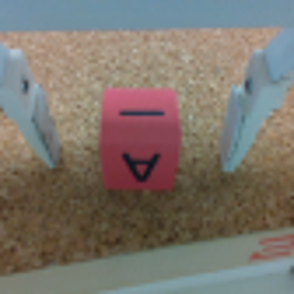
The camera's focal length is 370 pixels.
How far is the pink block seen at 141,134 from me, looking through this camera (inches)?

6.0in

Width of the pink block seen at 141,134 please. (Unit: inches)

1.2in

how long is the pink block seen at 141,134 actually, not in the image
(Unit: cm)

4.5cm

